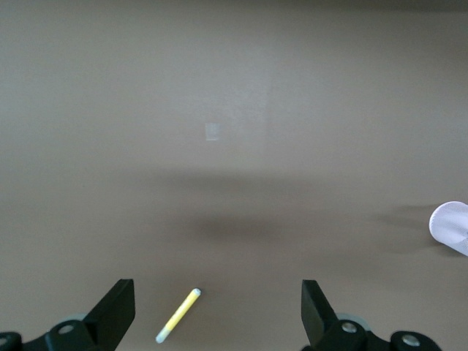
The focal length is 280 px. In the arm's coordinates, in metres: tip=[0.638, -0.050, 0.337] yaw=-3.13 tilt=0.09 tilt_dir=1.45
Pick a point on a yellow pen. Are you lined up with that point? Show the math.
Yellow pen: pixel (178, 315)
Spot straight below the gripper: (232, 179)
Offset right in the picture ≈ -0.107 m
Offset up in the picture ≈ -0.257 m
Picture right, in the arm's axes = (cos(yaw), sin(yaw)) = (cos(-3.13), sin(-3.13)) = (-1.000, -0.012)
Picture up, in the arm's axes = (-sin(yaw), cos(yaw)) = (0.012, -1.000)
Move = offset right × picture right + offset up × picture up = -0.107 × (-1.000, -0.012) + (-0.257) × (0.012, -1.000) = (0.104, 0.258) m
Goal = tip + move = (0.638, -0.050) + (0.104, 0.258) = (0.742, 0.208) m
Length of the move = √(0.104² + 0.258²) = 0.278 m
Lined up (within 0.02 m)? 0.278 ≥ 0.02, so no
